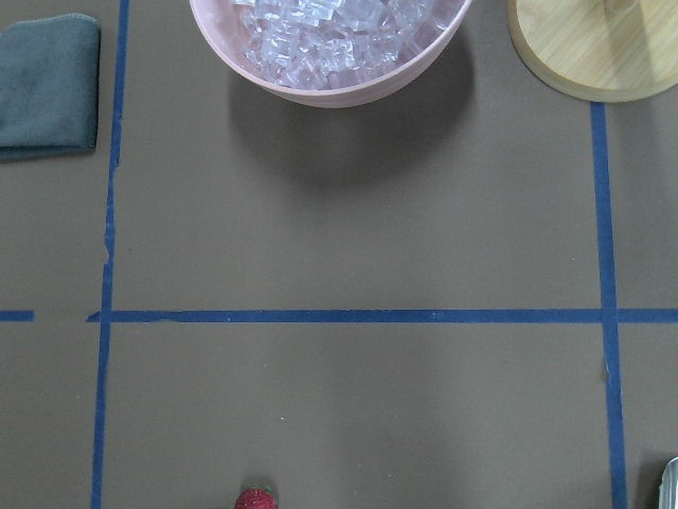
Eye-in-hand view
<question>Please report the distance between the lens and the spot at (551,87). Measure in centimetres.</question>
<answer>about 37.2 cm</answer>
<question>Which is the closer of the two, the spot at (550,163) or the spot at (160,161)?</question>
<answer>the spot at (550,163)</answer>
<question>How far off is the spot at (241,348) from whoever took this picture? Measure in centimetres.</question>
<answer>about 39.5 cm</answer>
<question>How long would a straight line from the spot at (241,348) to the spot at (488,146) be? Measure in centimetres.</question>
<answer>about 25.1 cm</answer>
